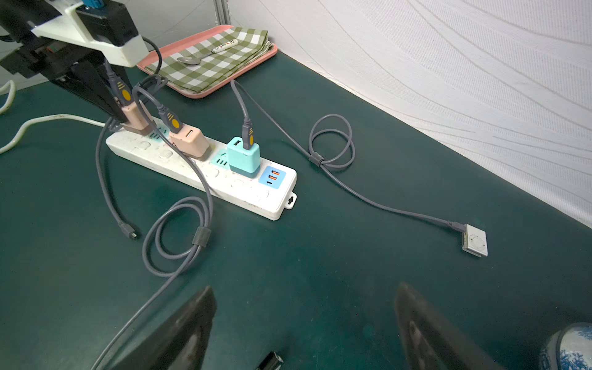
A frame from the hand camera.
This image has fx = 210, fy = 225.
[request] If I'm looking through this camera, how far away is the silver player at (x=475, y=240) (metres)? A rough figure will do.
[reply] 0.32
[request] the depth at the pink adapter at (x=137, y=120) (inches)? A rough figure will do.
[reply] 12
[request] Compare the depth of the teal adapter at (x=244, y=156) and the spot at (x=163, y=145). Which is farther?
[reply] spot at (x=163, y=145)
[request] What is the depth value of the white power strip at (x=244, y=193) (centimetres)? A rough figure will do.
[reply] 31
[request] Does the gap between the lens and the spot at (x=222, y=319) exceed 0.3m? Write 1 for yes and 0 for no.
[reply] 0
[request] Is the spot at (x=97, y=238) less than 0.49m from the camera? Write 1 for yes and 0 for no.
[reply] 1
